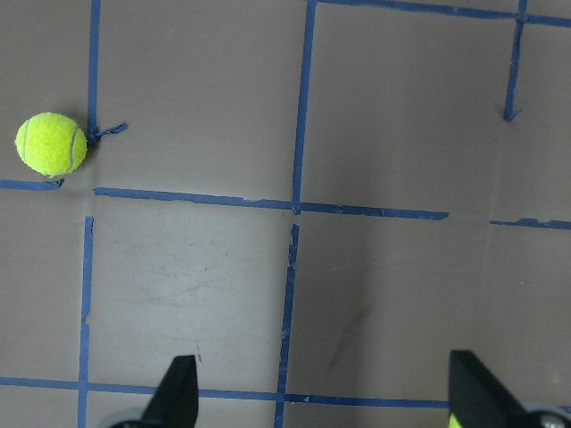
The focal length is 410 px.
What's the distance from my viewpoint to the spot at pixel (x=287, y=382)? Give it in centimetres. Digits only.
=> 51.2
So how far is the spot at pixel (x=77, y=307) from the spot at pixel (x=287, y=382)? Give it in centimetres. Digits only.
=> 27.1
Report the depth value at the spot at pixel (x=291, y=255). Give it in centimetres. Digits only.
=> 49.6
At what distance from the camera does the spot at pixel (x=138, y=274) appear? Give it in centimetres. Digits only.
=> 49.2
